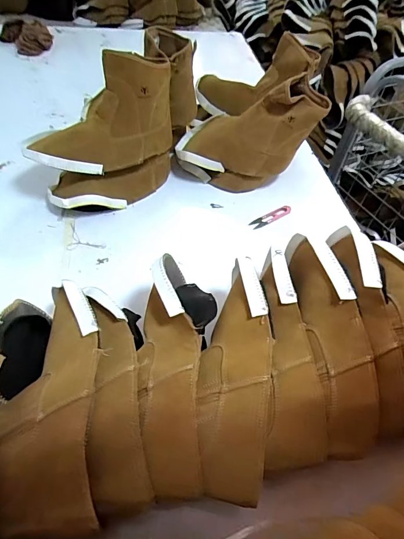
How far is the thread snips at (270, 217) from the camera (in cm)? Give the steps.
Edge pixels: (249, 226), (290, 206)
True size ≈ 9.2 cm
Size in pixels = √((290 - 249)² + (226 - 206)²) = 46 px
Focal length ≈ 350 px
Distance = focal length × true size / size in pixels = 350 × 9.2 / 46 = 70.0 cm
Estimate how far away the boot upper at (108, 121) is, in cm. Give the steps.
Edge pixels: (24, 147), (171, 147)
True size ≈ 26.6 cm
Size in pixels = 171 - 24 = 147 px
Distance = focal length × true size / size in pixels = 350 × 26.6 / 147 = 63.3 cm
